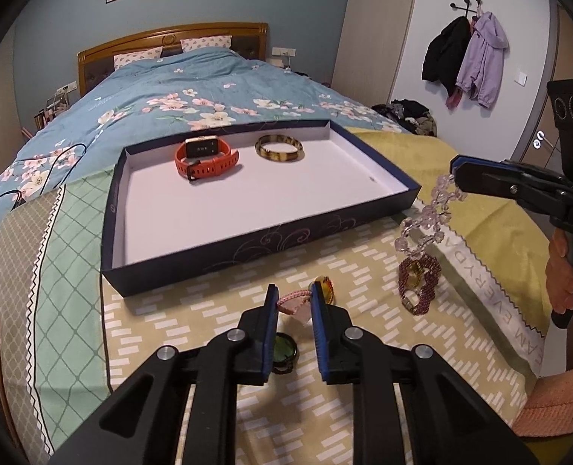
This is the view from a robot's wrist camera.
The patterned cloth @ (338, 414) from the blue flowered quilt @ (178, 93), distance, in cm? 93.2 cm
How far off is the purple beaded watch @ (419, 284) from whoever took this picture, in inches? 6.7 in
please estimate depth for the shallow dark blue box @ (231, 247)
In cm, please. 14.8 cm
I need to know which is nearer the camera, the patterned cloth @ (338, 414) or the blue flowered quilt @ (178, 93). the patterned cloth
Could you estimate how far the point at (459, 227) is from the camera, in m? 0.231 m
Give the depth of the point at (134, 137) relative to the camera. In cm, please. 39.4 cm
